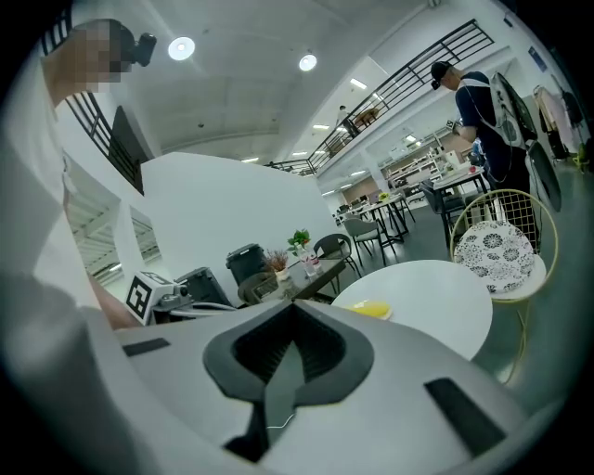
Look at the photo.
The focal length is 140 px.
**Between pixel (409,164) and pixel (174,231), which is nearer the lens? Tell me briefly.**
Pixel (174,231), by the look of it.

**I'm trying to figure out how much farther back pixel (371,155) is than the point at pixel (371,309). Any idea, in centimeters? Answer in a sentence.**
That's about 349 cm.

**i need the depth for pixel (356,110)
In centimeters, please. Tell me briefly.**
Roughly 348 cm from the viewpoint.

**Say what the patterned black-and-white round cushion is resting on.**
The cushion is on a chair with a gold wire frame.

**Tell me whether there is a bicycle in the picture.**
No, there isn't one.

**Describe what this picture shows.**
A fisheye view of a large white indoor space with a gripper in the foreground, tables and chairs, a person with a blurred face at the left, and another person in a dark shirt and cap standing at the right, below an upper level with railings.

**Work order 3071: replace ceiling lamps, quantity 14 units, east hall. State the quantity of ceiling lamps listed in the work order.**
The work order lists 14 units.

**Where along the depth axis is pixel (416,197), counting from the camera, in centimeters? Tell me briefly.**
Roughly 330 cm.

